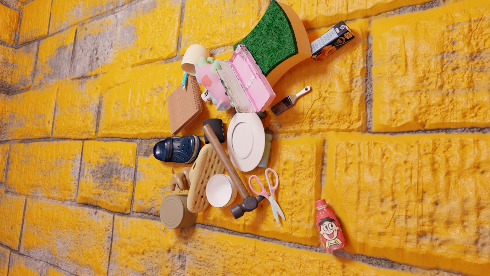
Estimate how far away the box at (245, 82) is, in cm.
107.7
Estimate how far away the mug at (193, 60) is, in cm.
134.4
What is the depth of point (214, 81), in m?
1.156
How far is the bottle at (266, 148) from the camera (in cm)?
113.8
